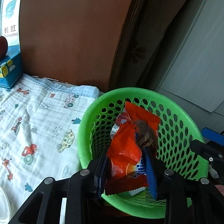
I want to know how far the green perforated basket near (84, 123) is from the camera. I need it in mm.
192
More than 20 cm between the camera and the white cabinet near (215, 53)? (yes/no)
Yes.
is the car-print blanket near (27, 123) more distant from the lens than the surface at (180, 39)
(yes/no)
No.
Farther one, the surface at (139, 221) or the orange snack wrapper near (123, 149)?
surface at (139, 221)
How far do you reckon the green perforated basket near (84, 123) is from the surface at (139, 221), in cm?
46.5
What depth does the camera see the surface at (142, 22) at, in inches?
16.0
